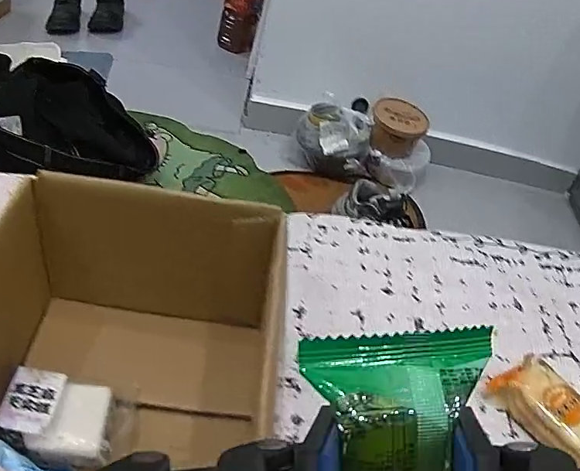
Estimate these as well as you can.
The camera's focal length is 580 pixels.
Input: What depth would a depth sensor at the camera report for the green snack packet at <397, 410>? Measure in centimeters.
Output: 13.1 cm.
Input: What depth would a depth sensor at the camera report for the open cardboard box at <127, 263>? Measure in centimeters.
Output: 33.9 cm.
Input: What depth would a depth sensor at the camera report for the spot at pixel <183, 332>? Measure in centimeters.
Output: 35.6 cm.
Input: What depth would a depth sensor at the camera report for the patterned bedspread at <482, 278>? Measure in centimeters.
Output: 42.5 cm.
